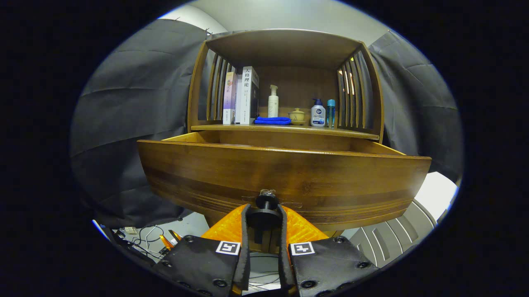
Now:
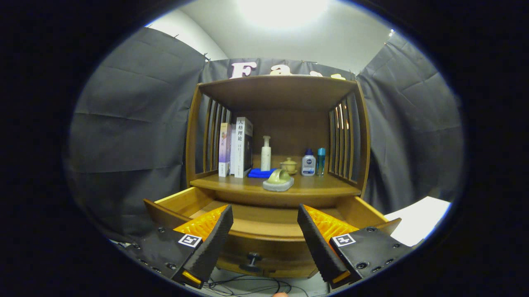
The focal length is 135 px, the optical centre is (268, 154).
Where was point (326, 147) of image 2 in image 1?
[335, 102]
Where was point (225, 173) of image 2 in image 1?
[230, 121]
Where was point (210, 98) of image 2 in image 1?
[215, 54]
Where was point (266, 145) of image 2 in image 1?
[273, 94]
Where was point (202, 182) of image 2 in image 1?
[205, 126]
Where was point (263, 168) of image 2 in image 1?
[270, 115]
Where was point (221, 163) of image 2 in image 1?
[226, 110]
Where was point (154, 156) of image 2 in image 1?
[156, 120]
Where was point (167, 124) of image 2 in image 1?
[170, 89]
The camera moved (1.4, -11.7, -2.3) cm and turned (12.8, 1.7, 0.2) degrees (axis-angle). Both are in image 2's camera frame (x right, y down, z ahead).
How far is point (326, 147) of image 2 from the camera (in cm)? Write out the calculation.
In image 1: (335, 102)
Lens distortion: too large to triangulate
Depth ≈ 65.0 cm
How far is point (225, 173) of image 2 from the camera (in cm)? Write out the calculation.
In image 1: (230, 121)
Lens distortion: too large to triangulate
Depth ≈ 50.7 cm
